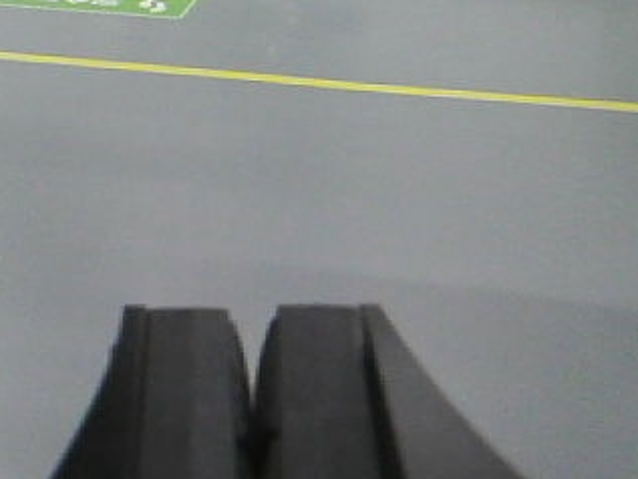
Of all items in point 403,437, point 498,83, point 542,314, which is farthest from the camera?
point 498,83

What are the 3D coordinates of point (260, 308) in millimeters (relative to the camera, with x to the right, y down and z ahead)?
(-100, 117, 1730)

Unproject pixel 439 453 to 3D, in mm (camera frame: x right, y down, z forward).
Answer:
(12, 21, 103)

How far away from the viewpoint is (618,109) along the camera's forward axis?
257.8 centimetres

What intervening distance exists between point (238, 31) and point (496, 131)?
993 mm

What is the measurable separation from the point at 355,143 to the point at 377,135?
7.9 centimetres

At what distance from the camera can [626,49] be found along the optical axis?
118.05 inches

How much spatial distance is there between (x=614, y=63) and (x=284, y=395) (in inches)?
115.97

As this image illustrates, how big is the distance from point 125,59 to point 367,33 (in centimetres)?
77.0

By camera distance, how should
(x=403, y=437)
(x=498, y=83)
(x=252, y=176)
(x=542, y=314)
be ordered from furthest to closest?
(x=498, y=83)
(x=252, y=176)
(x=542, y=314)
(x=403, y=437)

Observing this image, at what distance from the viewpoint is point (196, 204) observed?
2.039 meters

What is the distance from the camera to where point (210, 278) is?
1.795 meters

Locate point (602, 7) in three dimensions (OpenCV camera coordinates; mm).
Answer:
(956, -786, 3392)

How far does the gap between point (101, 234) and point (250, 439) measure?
6.082ft

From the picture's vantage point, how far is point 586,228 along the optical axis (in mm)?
2024

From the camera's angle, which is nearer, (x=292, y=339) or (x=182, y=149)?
(x=292, y=339)

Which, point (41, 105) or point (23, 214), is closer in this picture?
point (23, 214)

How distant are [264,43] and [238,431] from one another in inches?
114.01

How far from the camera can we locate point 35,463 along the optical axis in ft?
4.534

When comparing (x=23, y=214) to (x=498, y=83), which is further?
(x=498, y=83)

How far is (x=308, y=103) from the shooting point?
2.540 meters

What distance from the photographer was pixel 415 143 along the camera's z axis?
2.343 meters

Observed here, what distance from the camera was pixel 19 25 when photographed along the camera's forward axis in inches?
118.45
